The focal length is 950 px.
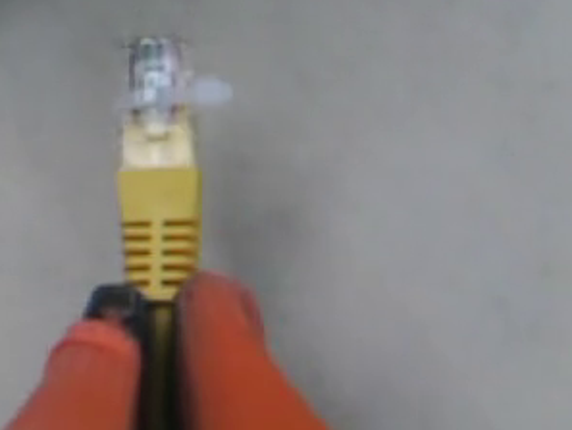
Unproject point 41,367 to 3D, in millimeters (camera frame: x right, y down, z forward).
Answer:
(-43, 27, 169)

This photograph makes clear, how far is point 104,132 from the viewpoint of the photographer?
0.556 ft

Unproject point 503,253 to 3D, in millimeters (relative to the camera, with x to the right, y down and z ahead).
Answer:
(39, 6, 181)

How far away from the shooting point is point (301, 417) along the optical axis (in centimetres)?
8.9

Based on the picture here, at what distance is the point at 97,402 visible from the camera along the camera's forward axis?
0.087 metres

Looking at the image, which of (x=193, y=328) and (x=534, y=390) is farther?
(x=534, y=390)

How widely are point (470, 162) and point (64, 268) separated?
76 millimetres

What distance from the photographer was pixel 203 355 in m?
0.097

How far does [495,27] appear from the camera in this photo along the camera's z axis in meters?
0.180

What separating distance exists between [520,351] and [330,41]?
6.5cm

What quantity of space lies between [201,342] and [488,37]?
0.103 metres

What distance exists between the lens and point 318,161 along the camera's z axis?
0.576 ft

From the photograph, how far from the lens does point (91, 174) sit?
169 millimetres

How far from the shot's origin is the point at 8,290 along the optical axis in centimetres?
16.8

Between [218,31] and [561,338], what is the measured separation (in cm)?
8.3

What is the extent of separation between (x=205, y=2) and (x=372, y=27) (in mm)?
31

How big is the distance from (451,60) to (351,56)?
0.019m

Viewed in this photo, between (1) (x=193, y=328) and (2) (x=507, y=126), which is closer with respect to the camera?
(1) (x=193, y=328)

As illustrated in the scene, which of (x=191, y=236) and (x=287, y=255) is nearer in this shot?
(x=191, y=236)

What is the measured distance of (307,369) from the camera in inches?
6.94

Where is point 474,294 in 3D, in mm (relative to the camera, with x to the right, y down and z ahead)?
(34, 14, 180)
